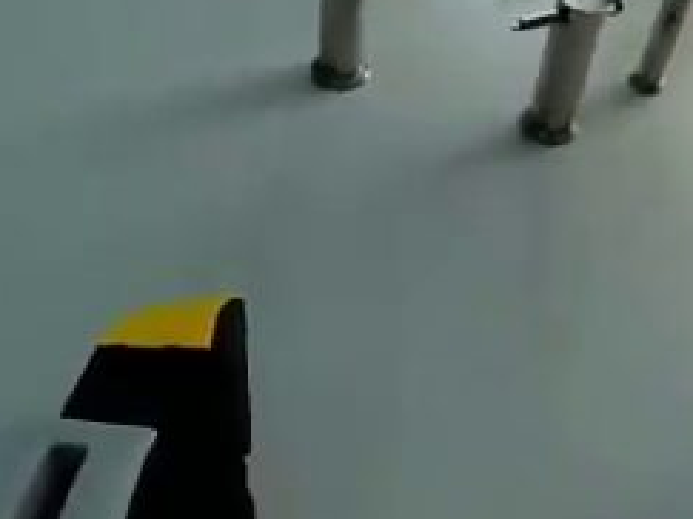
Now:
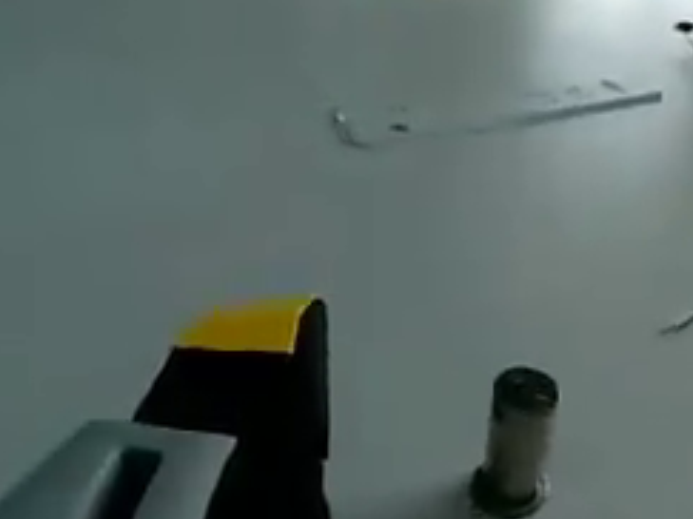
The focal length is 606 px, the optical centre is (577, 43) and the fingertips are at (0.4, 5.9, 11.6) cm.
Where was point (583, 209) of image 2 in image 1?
out of view
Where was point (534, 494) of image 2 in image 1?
[356, 74]
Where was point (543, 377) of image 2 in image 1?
out of view
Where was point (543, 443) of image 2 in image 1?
[357, 14]
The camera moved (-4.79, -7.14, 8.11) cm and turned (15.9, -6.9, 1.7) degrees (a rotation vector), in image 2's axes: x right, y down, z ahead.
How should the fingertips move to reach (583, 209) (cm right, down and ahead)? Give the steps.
Same point in image 1: out of view, so can't triangulate
Depth by eye ~ 36.5 cm
Right of the camera ~ 0.4 cm
Down from the camera ~ 10.3 cm
Offset = (right, down, depth) - fingertips = (0.4, 10.3, 36.5) - (0.4, 5.9, 11.6) = (0.0, 4.4, 24.9) cm
Would closing now pinch that exact spot? no
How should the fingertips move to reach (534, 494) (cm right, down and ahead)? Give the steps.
Same point in image 1: (356, 74)
Lens distortion: too large to triangulate
Depth by eye ~ 16.5 cm
Right of the camera ~ -1.5 cm
Down from the camera ~ 15.5 cm
Offset = (right, down, depth) - fingertips = (-1.5, 15.5, 16.5) - (0.4, 5.9, 11.6) = (-1.9, 9.6, 4.9) cm
Would closing now pinch that exact spot? no
